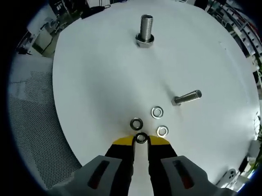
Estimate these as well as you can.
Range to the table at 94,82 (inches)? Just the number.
5

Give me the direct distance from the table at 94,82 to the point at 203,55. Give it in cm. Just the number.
26

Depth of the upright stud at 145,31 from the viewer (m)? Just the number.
0.12

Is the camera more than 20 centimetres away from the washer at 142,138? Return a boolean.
False

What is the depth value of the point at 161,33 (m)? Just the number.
0.16

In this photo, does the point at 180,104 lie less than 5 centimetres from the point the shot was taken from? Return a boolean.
False

